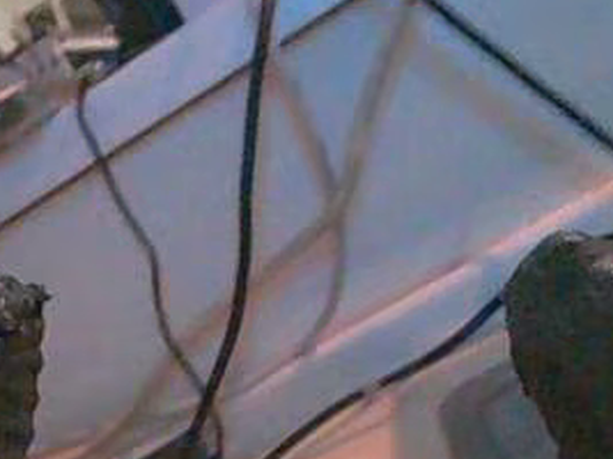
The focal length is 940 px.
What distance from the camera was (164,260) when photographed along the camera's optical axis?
20.31 inches

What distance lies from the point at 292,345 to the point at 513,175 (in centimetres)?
15.5

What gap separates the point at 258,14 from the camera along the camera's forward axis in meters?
0.466

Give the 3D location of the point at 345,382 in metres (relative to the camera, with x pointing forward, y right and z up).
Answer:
(0.531, 0.021, -0.087)

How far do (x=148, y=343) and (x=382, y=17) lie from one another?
8.73 inches

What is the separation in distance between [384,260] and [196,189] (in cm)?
11.1

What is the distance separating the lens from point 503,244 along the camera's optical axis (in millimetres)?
520

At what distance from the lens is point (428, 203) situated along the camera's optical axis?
1.673ft

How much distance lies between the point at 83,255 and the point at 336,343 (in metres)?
0.152

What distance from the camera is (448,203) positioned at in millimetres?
510

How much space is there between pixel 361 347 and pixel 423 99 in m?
0.143

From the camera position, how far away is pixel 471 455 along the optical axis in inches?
16.22

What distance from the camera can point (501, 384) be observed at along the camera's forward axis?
0.452 metres

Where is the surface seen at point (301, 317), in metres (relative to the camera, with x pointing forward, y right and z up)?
(0.532, -0.003, -0.051)

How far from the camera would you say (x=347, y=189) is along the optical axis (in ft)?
1.649

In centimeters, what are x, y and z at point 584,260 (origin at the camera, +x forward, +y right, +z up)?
(9.7, 2.8, -0.3)

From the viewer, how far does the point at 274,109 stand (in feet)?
1.616

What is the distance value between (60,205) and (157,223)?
2.26 inches
